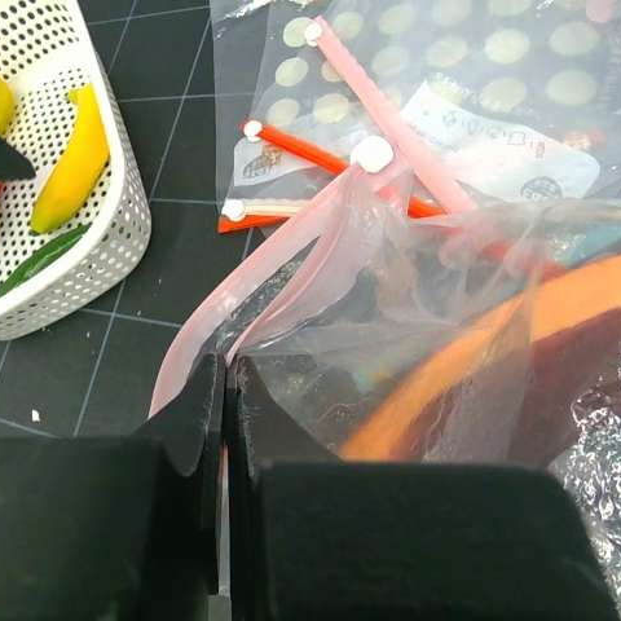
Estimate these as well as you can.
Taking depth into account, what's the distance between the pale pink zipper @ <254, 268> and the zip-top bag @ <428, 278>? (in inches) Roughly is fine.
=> Approximately 8 inches.
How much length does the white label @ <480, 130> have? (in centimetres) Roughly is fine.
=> Roughly 13 centimetres at its longest.
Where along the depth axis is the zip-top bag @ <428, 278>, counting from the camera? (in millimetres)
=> Estimated at 328 millimetres.
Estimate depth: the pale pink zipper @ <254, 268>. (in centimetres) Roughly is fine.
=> It's about 17 centimetres away.
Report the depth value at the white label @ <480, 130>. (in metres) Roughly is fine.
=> It's 0.35 metres away.
